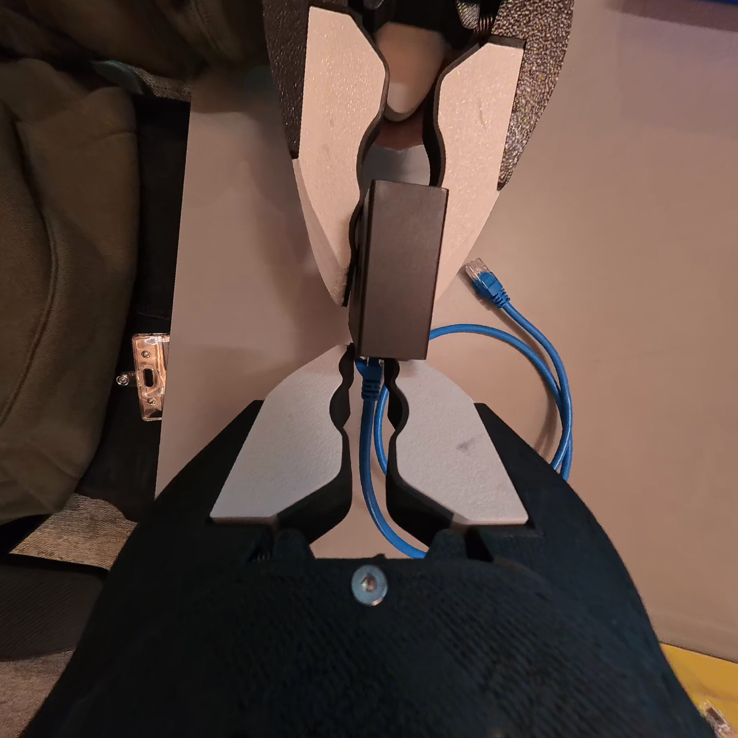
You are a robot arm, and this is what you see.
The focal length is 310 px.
1. Work out how much farther pixel (x=224, y=123) lies from the camera than pixel (x=247, y=464) does.
Roughly 5.6 inches.
2. Less than 4.2 inches between the lens and pixel (x=206, y=153)?
No.
3. How far is pixel (x=9, y=619) from me, looking through this camera?
Roughly 10.2 inches.
4. distance camera pixel (x=94, y=291)
Roughly 8.1 inches.
5. Quick one: depth of pixel (x=29, y=103)?
Roughly 8.8 inches.
